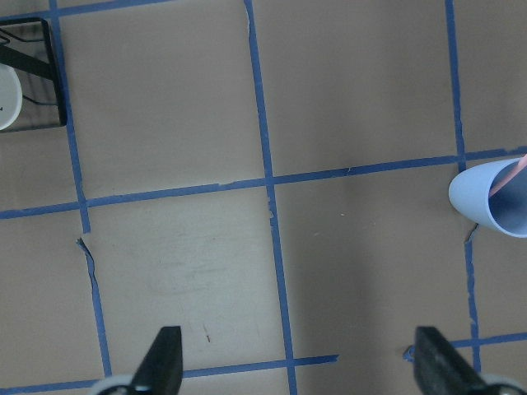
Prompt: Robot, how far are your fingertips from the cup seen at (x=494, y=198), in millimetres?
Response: 416 millimetres

